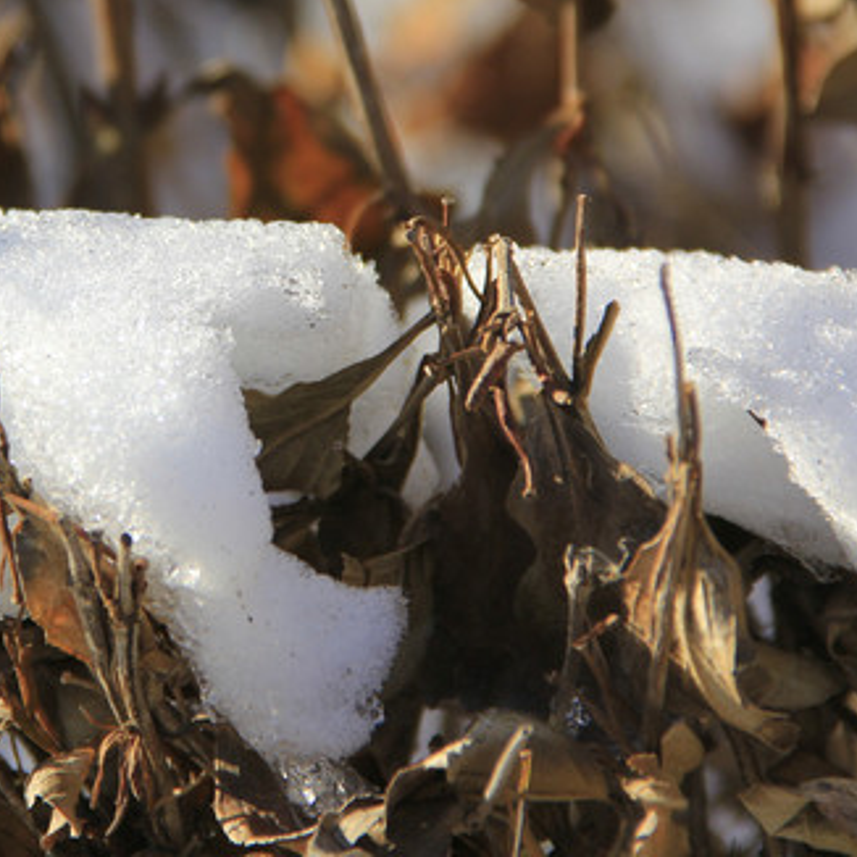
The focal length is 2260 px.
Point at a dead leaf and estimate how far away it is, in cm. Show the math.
Position in the image: (695, 608)
Edge pixels: (682, 395), (724, 721)
Size in pixels = sqrt((724 - 682)**2 + (721 - 395)**2) = 329 px
Actual size ~ 4.3 cm
Depth = focal length * actual size / size in pixels = 2260 * 4.3 / 329 = 29.5 cm
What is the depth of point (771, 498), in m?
0.330
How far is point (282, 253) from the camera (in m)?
0.340
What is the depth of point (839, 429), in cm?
31.9
